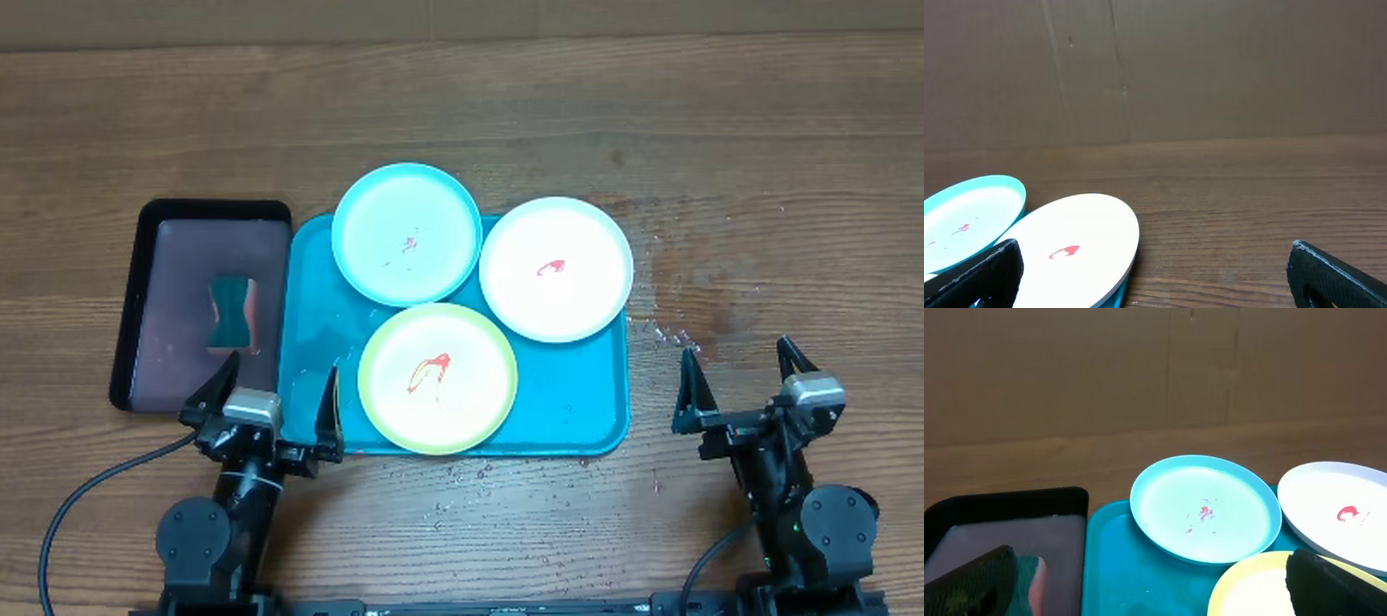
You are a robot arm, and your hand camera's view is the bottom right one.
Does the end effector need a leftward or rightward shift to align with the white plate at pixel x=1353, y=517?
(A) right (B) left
A
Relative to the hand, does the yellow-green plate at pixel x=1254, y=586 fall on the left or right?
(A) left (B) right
B
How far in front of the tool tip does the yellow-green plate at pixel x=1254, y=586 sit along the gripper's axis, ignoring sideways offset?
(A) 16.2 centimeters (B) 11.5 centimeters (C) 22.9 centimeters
B
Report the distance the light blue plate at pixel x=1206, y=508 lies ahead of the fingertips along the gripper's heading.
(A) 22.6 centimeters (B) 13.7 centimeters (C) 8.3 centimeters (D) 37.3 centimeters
A
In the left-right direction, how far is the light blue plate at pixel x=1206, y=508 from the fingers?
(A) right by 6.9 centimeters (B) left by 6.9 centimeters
A
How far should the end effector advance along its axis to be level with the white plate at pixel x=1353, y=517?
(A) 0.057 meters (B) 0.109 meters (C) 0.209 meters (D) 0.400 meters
C
